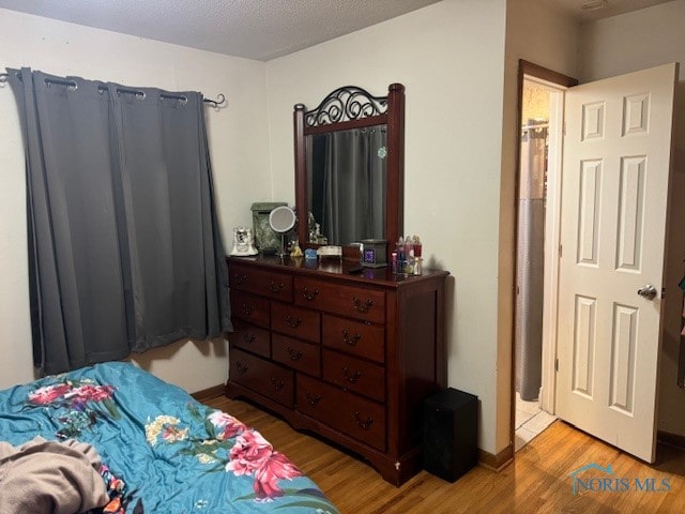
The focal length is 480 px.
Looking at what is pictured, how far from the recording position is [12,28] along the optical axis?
248cm

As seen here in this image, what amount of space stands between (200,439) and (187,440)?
0.13 feet

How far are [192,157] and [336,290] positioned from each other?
1.36 m

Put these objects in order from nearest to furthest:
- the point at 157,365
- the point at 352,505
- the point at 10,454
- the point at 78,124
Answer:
the point at 10,454 < the point at 352,505 < the point at 78,124 < the point at 157,365

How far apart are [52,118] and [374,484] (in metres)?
2.54

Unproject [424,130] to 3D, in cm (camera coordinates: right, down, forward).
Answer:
(44, -69, 260)

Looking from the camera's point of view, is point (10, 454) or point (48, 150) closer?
point (10, 454)

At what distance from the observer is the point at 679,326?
2631 mm

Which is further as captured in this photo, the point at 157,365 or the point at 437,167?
the point at 157,365

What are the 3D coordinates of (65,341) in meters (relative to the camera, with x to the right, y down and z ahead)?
(-1.52, 0.46, 2.63)

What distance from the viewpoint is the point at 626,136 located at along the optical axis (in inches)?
98.3

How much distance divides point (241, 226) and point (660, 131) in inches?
103

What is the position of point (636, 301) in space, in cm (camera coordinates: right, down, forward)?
(154, 23, 251)

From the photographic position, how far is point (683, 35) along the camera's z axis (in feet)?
8.00

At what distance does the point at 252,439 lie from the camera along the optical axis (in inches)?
60.6

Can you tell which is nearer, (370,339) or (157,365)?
(370,339)

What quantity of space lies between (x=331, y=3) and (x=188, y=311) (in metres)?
2.04

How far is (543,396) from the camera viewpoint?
3131 millimetres

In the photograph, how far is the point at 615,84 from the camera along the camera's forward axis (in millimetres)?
2520

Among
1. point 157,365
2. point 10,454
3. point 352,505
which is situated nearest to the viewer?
point 10,454

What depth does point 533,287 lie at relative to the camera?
3.31 m

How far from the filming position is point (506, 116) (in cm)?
232

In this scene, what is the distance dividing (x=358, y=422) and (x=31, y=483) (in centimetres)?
169
